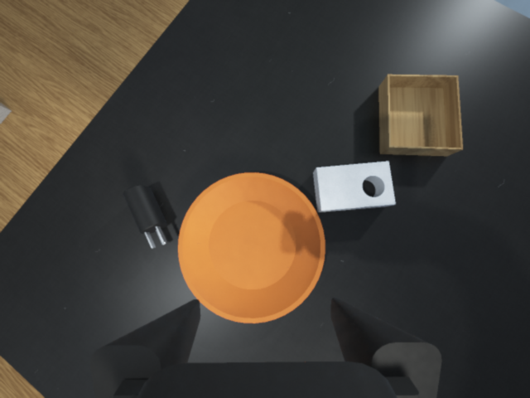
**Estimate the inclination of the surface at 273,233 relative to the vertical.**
90°

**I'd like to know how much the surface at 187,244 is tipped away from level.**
34°

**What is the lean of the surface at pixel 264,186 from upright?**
59°

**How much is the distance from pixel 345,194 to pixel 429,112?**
145 millimetres

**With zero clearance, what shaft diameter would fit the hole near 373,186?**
23 millimetres

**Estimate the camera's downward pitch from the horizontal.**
82°

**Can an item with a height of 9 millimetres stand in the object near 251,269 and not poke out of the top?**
Yep

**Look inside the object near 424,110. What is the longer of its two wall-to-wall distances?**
79 millimetres

